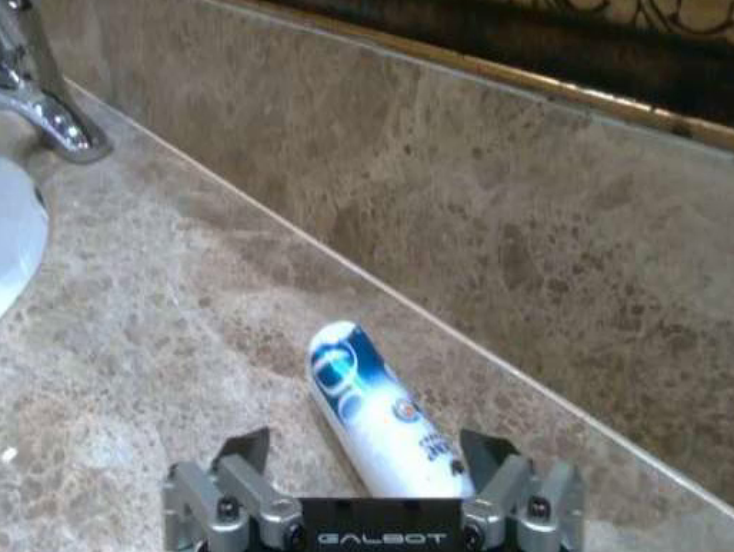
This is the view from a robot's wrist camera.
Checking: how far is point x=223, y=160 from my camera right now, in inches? 17.0
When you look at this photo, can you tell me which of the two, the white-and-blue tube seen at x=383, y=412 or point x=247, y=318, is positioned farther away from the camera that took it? point x=247, y=318
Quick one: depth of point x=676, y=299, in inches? 8.5
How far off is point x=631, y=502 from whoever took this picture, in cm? 23.2
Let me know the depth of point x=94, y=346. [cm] 29.7
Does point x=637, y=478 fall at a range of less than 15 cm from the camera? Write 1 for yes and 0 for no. 0
